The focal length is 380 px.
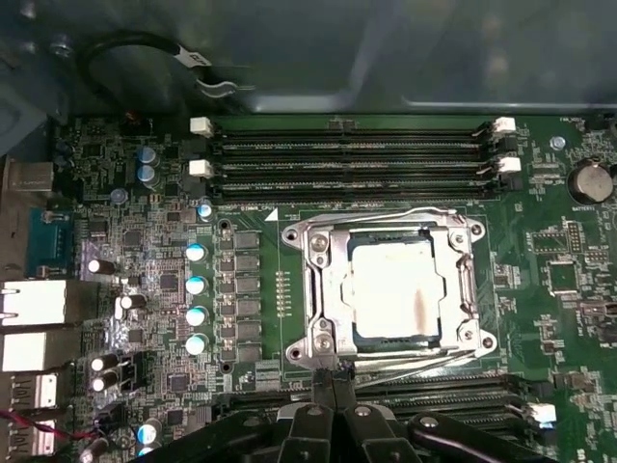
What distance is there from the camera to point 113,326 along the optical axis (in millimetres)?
175

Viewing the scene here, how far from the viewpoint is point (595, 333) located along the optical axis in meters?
0.195

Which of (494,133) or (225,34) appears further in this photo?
(494,133)

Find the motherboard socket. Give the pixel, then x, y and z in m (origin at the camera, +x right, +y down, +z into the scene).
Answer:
(390,288), at (0.039, 0.025, 0.181)

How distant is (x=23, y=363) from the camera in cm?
14.4

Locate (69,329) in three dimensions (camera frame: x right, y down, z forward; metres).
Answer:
(-0.102, 0.040, 0.163)

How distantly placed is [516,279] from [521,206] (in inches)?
1.52

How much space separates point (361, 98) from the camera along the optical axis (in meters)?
0.190

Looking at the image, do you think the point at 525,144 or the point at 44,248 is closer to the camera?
the point at 44,248

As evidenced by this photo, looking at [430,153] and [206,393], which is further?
[430,153]

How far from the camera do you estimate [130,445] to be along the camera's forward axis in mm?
169

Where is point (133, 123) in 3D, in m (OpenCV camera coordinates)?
(-0.083, -0.054, 0.181)

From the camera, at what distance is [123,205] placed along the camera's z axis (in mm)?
184

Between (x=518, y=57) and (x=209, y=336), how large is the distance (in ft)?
0.599

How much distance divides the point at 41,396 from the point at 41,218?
0.252 feet

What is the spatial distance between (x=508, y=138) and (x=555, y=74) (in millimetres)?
33

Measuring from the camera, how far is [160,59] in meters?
0.150

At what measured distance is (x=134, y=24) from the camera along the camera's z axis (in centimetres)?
13.2
